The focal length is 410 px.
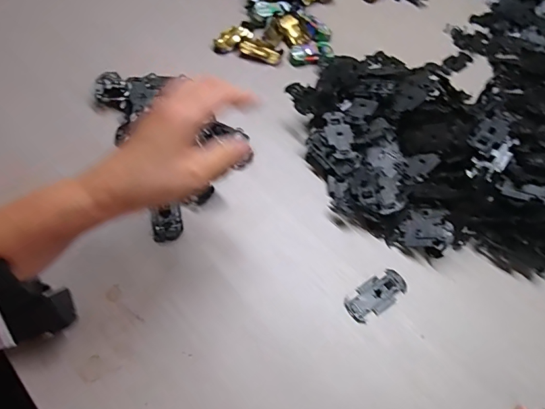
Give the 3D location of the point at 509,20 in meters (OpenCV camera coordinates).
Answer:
(0.384, -0.297, 0.672)

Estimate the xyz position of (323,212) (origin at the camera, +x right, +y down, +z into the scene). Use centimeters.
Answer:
(5.6, 0.8, 45.2)

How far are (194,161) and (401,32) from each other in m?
0.51

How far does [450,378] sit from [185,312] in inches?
9.70

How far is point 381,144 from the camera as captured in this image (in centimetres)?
49.2

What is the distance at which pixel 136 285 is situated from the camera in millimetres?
386

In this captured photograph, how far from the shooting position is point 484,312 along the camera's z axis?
0.41 m

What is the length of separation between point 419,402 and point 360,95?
1.134ft

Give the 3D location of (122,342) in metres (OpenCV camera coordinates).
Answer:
(-0.133, 0.121, 0.355)

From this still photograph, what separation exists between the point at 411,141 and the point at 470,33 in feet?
1.01

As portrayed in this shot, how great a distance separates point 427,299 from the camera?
0.41 metres

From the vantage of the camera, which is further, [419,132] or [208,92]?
[419,132]

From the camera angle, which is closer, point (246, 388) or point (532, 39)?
point (246, 388)

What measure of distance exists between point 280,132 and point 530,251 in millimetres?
305

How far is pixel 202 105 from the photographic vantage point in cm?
30.5

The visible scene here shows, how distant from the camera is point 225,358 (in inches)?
14.17

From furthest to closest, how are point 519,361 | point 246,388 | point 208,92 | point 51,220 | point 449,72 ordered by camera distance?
point 449,72, point 519,361, point 246,388, point 208,92, point 51,220

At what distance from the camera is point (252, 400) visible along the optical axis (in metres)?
0.34

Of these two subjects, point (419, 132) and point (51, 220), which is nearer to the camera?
point (51, 220)

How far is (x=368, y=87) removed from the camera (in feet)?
1.68

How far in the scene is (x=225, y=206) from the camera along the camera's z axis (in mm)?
444

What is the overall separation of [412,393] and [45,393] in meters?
0.30

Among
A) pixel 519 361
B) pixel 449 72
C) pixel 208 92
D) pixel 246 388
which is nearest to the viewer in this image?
pixel 208 92
